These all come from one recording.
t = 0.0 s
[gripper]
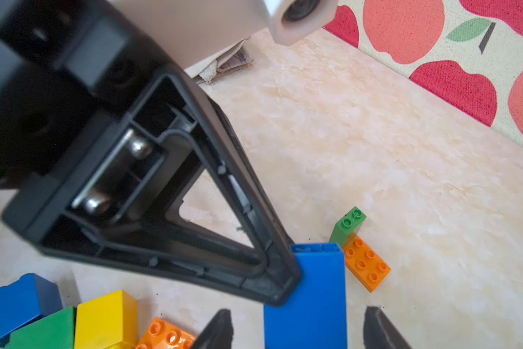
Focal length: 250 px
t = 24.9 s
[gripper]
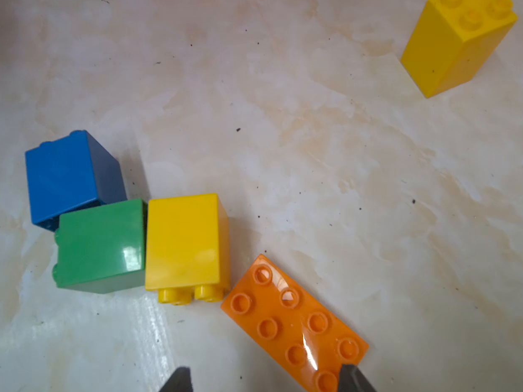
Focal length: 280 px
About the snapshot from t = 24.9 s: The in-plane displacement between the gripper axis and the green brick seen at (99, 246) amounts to 2.9 inches to the left and 0.9 inches up.
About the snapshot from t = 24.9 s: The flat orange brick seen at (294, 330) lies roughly 1.5 inches from the fingertips.
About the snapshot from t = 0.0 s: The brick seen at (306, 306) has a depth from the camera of 3.5 inches.
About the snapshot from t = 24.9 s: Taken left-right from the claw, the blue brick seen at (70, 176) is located 3.7 inches to the left.
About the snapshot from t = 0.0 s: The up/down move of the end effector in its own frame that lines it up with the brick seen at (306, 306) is 0.5 inches up.
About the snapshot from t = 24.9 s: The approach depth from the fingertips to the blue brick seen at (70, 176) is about 2.7 inches.
